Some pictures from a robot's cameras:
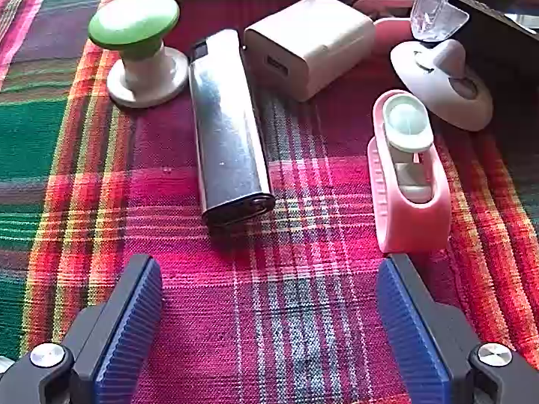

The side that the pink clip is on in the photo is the right.
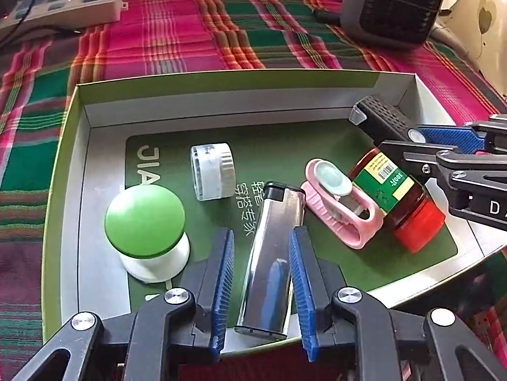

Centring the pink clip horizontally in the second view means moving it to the left.
